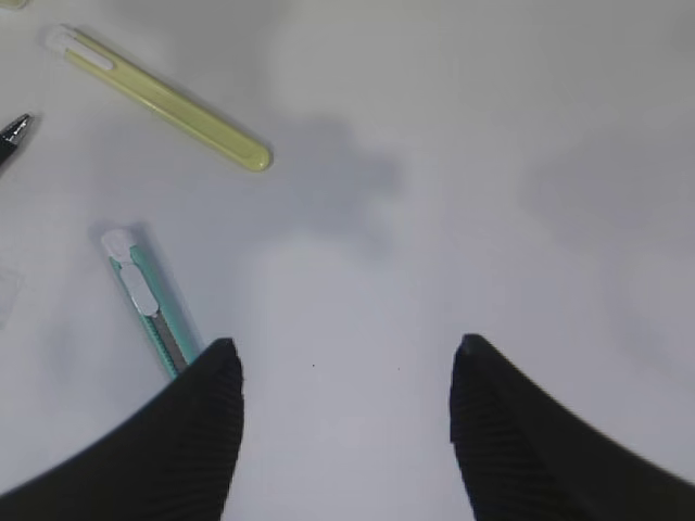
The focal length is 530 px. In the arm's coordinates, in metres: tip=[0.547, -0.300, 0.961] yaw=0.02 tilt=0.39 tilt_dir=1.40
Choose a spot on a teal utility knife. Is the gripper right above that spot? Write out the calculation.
Teal utility knife: pixel (136, 274)
Spot straight below the gripper: (314, 272)
Offset right in the image ≈ -0.091 m
Offset up in the image ≈ 0.002 m
Image right, in the arm's axes = (cos(yaw), sin(yaw)) = (cos(0.02), sin(0.02)) = (1.000, 0.020)
Image up, in the arm's axes = (-sin(yaw), cos(yaw)) = (-0.020, 1.000)
Move = offset right × image right + offset up × image up = -0.091 × (1.000, 0.020) + 0.002 × (-0.020, 1.000) = (-0.091, 0.000) m
New position = tip + move = (0.547, -0.300) + (-0.091, 0.000) = (0.456, -0.300) m
Distance to move = √((-0.091)² + 0.000²) = 0.091 m
Lined up (within 0.02 m)? 0.091 ≥ 0.02, so no
